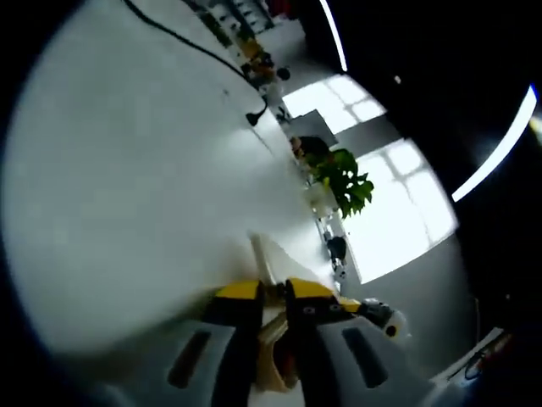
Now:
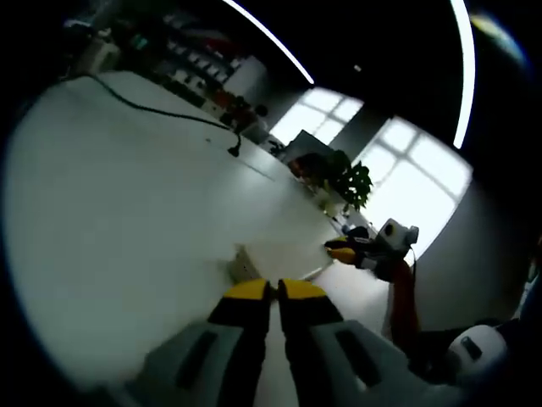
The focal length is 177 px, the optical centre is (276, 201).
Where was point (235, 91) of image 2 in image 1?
[265, 47]
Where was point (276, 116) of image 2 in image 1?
[295, 85]
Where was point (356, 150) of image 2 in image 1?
[360, 152]
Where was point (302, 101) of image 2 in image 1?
[327, 82]
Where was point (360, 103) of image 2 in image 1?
[382, 110]
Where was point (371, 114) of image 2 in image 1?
[387, 124]
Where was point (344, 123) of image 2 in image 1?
[358, 121]
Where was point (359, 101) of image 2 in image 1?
[382, 108]
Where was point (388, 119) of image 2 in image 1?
[401, 139]
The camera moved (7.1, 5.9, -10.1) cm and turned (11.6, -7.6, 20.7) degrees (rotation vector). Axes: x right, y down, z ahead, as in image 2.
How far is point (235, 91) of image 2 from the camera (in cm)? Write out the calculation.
In image 1: (265, 47)
Lens distortion: too large to triangulate
Depth ~ 417.6 cm
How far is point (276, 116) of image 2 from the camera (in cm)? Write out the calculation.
In image 1: (295, 85)
Lens distortion: too large to triangulate
Depth ~ 427.6 cm
